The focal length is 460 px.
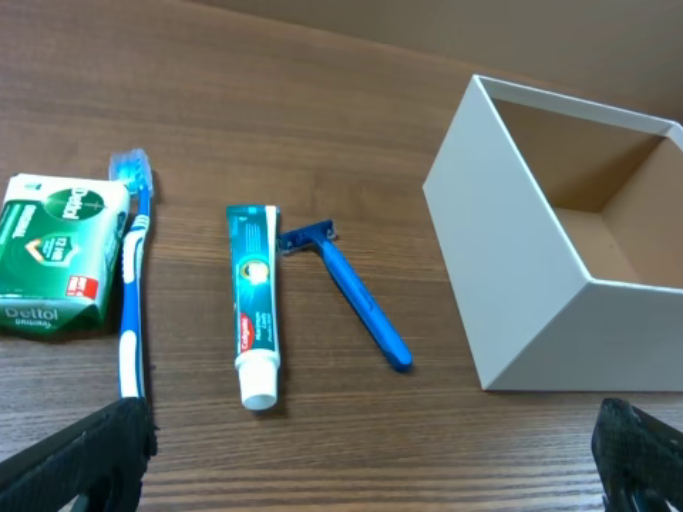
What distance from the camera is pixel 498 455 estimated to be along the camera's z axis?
0.24 meters

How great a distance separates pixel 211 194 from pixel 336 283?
0.11 metres

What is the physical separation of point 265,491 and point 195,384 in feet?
0.20

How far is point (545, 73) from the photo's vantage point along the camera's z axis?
62.0 cm

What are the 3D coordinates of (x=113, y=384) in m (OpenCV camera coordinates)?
(-0.105, 0.060, 0.221)

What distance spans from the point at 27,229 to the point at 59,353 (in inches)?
2.42

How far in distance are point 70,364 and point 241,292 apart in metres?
0.08

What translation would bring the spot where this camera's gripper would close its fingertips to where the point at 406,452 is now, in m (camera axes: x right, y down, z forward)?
(0.026, 0.064, 0.132)

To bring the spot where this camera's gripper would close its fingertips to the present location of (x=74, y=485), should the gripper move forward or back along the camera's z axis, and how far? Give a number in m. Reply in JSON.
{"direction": "back", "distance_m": 0.020}

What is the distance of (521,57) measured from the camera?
60.3 cm

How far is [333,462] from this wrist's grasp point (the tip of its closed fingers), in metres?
0.14

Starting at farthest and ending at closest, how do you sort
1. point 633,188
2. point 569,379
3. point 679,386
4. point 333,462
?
point 633,188
point 679,386
point 569,379
point 333,462

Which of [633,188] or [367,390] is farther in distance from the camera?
[633,188]

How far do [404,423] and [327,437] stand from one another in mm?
42

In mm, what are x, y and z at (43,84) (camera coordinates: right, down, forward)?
(-221, -127, 358)

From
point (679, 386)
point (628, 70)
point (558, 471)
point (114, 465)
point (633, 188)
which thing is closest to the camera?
point (114, 465)

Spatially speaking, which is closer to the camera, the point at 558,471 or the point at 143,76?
the point at 558,471

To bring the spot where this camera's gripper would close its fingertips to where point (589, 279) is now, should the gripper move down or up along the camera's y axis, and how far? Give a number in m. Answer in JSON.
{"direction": "up", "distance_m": 0.024}

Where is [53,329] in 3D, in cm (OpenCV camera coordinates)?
(-13.4, 3.4, 22.5)

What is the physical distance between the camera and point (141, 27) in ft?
1.48

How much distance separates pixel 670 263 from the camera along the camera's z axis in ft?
1.12

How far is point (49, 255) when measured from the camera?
226mm

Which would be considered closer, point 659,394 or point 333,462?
point 333,462

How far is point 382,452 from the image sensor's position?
0.23 metres

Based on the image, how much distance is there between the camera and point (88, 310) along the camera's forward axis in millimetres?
220

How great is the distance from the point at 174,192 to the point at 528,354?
241 mm

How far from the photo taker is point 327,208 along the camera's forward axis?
1.105 ft
